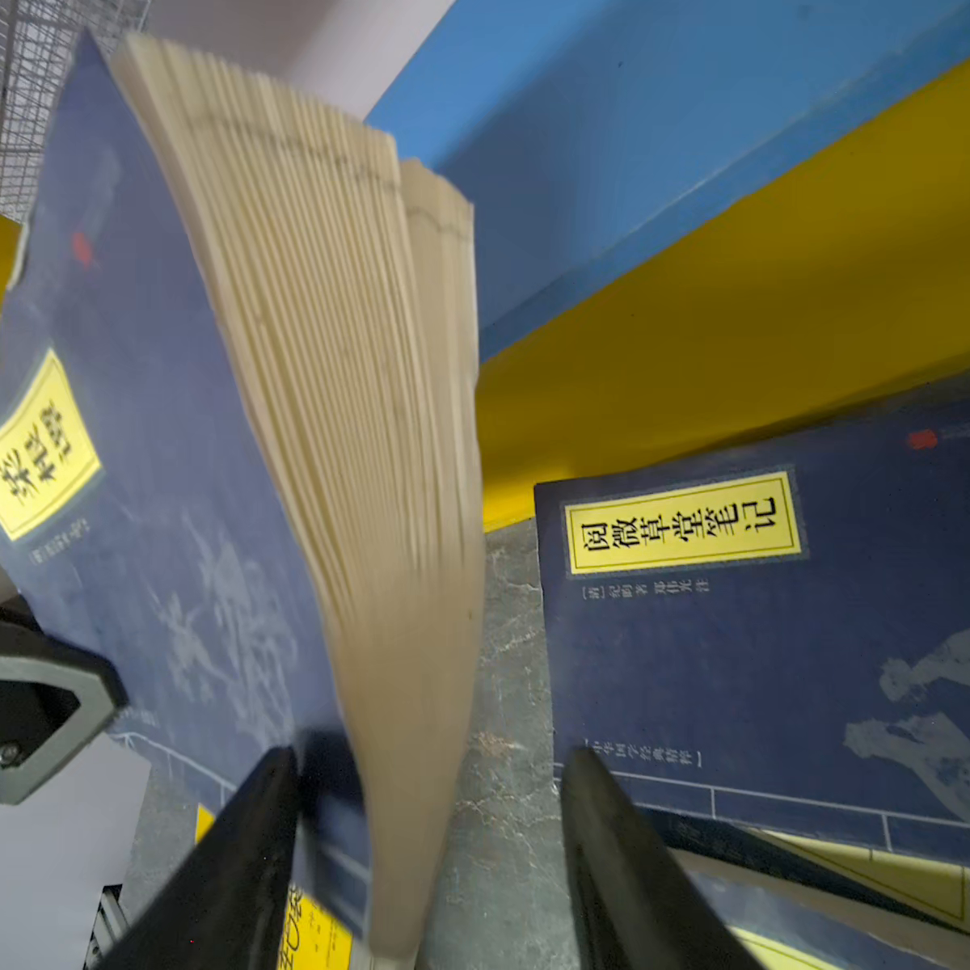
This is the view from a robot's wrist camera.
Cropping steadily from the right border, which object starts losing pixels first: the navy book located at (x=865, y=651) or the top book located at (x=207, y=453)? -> The navy book
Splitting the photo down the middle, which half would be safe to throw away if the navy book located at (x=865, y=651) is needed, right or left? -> Left
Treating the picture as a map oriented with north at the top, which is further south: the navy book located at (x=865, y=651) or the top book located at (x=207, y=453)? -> The navy book
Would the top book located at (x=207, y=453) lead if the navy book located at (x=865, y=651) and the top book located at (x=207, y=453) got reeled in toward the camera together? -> Yes
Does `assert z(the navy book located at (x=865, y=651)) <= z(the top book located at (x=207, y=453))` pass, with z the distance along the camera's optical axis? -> No
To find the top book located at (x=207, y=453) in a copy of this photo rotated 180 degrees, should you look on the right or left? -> Right
